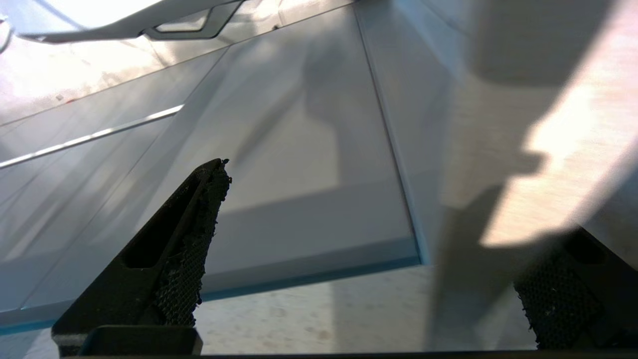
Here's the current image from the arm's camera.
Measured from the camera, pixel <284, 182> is 27.6 cm away.
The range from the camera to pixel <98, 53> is 80.8 cm.
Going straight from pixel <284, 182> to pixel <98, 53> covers 82.0 cm.
